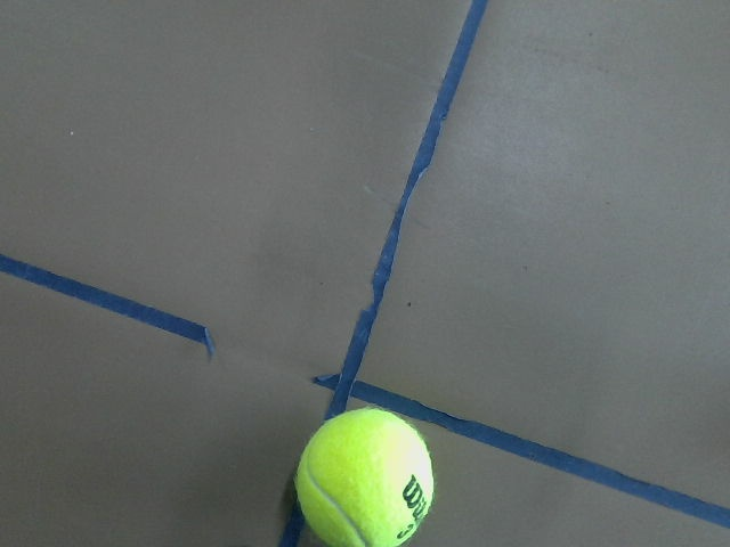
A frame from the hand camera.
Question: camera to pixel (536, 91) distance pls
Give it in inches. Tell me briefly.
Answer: Pixel (536, 91) is at a depth of 13.4 in.

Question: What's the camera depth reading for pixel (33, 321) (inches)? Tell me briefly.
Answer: The camera depth at pixel (33, 321) is 12.8 in.

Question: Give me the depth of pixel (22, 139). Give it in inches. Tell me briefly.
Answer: Judging by eye, pixel (22, 139) is 13.7 in from the camera.

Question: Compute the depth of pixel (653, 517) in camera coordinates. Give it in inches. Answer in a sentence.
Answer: The estimated depth of pixel (653, 517) from the camera is 11.5 in.

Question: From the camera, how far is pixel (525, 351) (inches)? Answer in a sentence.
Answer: The distance from the camera to pixel (525, 351) comes out to 12.3 in.

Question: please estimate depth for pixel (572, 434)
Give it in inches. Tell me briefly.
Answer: Pixel (572, 434) sits 11.9 in from the camera.

